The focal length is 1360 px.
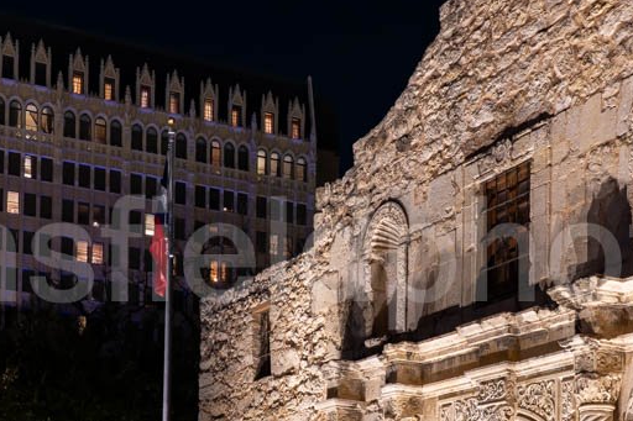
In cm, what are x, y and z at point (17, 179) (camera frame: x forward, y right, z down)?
(7341, -1608, -165)

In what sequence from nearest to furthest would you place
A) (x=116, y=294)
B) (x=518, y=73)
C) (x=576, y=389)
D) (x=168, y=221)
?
1. (x=576, y=389)
2. (x=518, y=73)
3. (x=168, y=221)
4. (x=116, y=294)

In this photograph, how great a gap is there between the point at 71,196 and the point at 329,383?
59.6m

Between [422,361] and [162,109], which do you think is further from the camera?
[162,109]

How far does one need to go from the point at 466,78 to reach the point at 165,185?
7748 mm

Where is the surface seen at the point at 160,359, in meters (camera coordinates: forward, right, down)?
(31.67, -3.65, 3.50)

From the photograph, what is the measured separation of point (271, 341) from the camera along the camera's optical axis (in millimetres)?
19398

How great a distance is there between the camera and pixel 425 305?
1576 cm

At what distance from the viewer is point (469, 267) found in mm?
15070

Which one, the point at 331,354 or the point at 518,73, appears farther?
the point at 331,354

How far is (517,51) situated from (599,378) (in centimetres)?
413

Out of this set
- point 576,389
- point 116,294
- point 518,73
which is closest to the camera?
point 576,389

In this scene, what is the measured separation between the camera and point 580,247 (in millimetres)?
13153

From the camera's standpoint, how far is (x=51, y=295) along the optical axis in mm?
40507

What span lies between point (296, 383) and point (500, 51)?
5785 millimetres

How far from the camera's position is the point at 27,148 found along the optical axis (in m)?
73.8

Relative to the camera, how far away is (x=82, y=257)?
72.9 metres

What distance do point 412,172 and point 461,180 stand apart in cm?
122

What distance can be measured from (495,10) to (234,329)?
24.2ft

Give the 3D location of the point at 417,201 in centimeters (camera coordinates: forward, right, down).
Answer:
(1625, 121, -10)

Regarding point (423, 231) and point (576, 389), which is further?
point (423, 231)

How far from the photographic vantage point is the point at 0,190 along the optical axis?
2868 inches

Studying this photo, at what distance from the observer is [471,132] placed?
605 inches
